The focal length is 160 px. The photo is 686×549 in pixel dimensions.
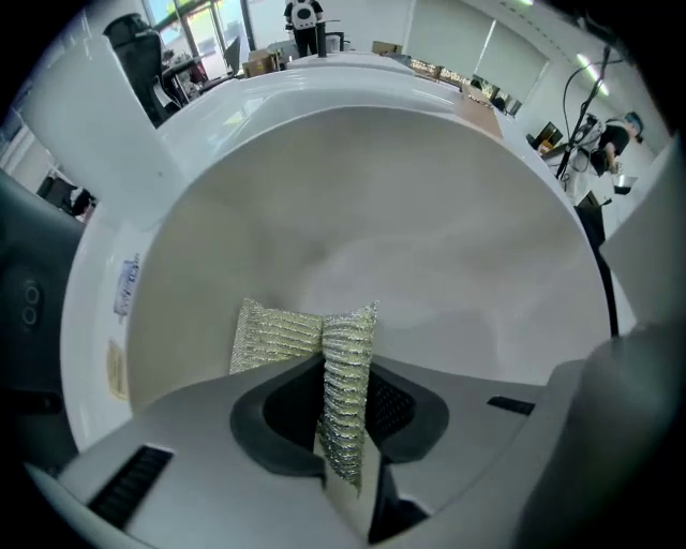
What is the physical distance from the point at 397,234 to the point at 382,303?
0.213ft

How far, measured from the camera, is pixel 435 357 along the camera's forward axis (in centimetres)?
11.6

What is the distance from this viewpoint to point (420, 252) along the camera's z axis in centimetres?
13.6

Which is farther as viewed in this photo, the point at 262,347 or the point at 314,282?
the point at 314,282

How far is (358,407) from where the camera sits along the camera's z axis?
0.075 metres

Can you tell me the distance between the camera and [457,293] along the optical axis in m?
0.123

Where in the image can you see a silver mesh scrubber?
[345,397]

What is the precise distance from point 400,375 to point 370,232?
116 mm

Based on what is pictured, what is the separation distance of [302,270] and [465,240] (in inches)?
6.13

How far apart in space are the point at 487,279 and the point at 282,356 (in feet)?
0.608

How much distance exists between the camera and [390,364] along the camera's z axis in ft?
0.274

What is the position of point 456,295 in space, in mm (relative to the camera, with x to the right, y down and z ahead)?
(102, 18, 123)

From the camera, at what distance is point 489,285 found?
0.117m

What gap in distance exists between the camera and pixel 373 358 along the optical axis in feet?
0.297

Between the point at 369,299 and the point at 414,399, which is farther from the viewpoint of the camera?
the point at 369,299

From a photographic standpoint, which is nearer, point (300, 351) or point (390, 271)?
point (300, 351)

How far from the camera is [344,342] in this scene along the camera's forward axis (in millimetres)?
89

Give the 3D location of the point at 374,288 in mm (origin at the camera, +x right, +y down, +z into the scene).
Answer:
(30, 12, 139)
